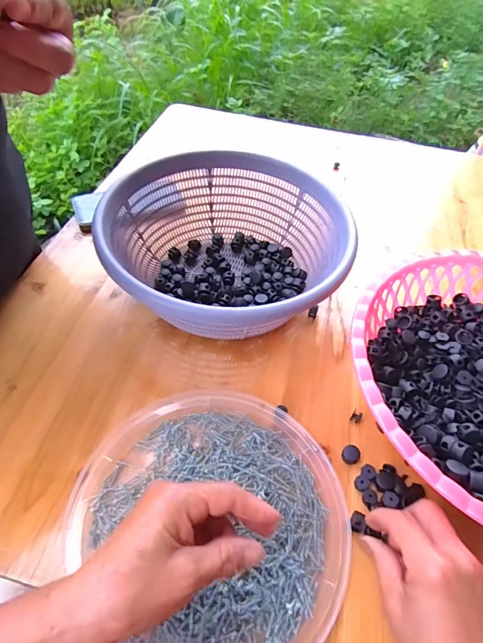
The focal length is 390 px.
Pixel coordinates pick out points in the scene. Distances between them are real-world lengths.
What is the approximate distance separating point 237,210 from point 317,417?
1.059 feet

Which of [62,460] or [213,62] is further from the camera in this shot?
[213,62]

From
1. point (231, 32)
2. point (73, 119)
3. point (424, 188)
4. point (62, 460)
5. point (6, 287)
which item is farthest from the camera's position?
point (231, 32)

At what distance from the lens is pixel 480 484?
0.30 m

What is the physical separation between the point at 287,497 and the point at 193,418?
4.62 inches

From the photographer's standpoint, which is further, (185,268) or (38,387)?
(185,268)

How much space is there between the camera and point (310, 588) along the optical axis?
0.31 metres

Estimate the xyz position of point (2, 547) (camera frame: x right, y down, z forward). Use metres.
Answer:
(-0.201, 0.191, 0.331)

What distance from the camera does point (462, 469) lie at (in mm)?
304

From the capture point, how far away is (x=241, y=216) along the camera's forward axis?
58.2cm

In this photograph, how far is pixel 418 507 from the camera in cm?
29.8

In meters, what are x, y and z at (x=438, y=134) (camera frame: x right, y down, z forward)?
(1.099, -1.043, 2.185)

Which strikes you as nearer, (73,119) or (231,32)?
(73,119)

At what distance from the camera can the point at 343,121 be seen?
2174 mm

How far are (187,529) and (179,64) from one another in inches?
101.45

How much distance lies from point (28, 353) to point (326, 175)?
0.57m

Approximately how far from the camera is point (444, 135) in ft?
7.12

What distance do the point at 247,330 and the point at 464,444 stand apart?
221 mm

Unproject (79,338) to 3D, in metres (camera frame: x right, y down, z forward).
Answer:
(-0.190, 0.020, 0.459)

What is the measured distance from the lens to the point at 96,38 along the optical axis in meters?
2.25

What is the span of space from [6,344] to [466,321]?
52.0 cm

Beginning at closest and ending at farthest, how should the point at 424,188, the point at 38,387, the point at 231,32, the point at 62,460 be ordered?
the point at 62,460 → the point at 38,387 → the point at 424,188 → the point at 231,32

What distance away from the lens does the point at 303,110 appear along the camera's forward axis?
227.9 centimetres
